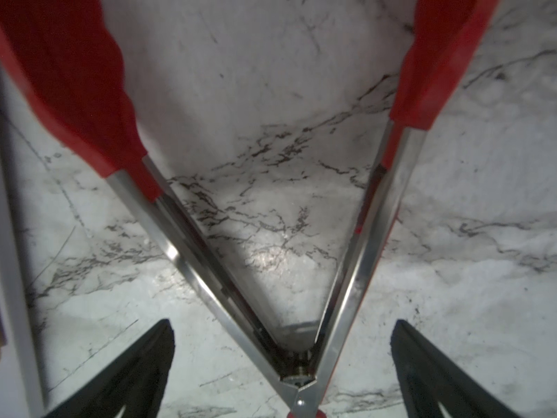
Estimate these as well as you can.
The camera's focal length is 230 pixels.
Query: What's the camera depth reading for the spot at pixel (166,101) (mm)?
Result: 85 mm
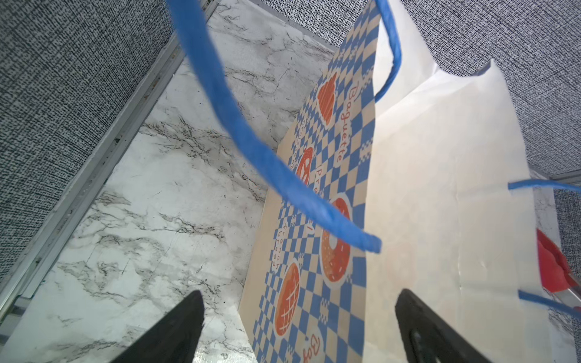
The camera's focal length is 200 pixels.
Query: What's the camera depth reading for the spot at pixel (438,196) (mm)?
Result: 202 mm
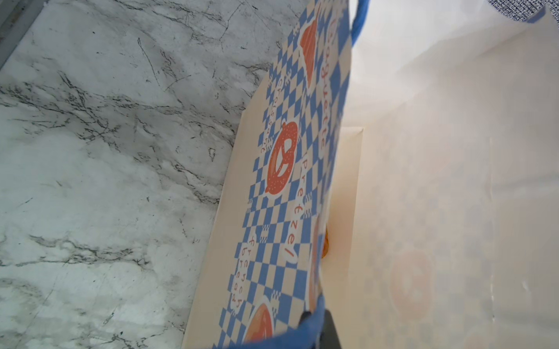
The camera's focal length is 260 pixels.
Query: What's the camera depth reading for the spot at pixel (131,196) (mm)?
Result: 295 mm
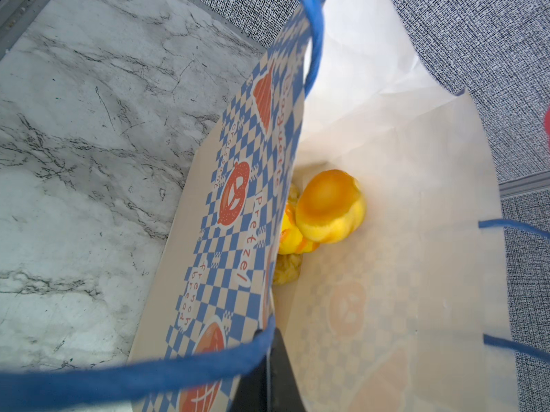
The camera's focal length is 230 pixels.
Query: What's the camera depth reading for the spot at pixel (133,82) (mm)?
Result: 312 mm
